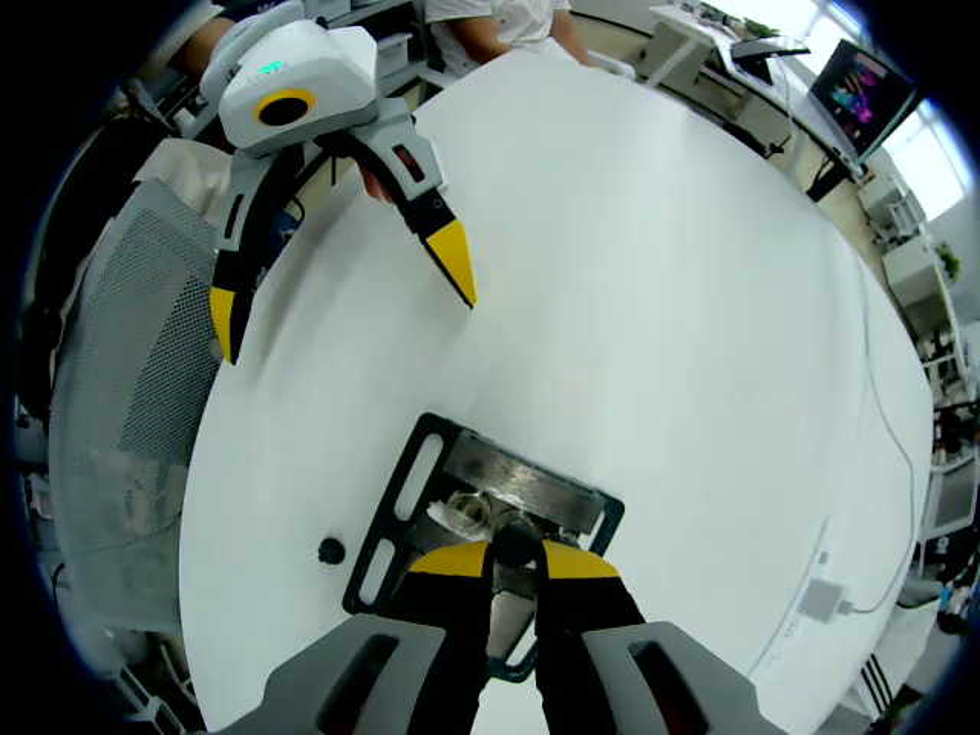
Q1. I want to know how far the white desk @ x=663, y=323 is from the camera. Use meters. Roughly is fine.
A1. 0.21

